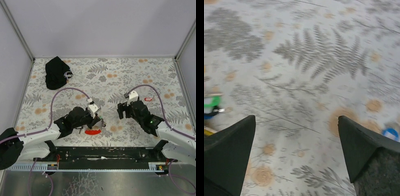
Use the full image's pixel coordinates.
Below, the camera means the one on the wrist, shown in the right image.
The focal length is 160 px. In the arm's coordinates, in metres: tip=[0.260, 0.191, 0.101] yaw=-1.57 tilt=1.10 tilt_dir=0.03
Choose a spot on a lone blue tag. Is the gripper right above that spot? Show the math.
Lone blue tag: pixel (390, 132)
Going straight down, the gripper lands at: (301, 126)
Gap right in the picture ~ 0.131 m
Gap up in the picture ~ -0.010 m
Picture right, in the arm's axes = (cos(yaw), sin(yaw)) = (cos(-1.57), sin(-1.57)) = (0.001, -1.000)
Picture up, in the arm's axes = (-sin(yaw), cos(yaw)) = (1.000, 0.001)
Move = gap right * picture right + gap up * picture up = 0.131 * (0.001, -1.000) + (-0.010) * (1.000, 0.001) = (-0.010, -0.131) m
New position = tip + move = (0.260, 0.191) + (-0.010, -0.131) = (0.250, 0.060) m
Length of the move = sqrt((-0.010)**2 + (-0.131)**2) = 0.131 m
Lined up (within 0.02 m)? 0.131 >= 0.02, so no
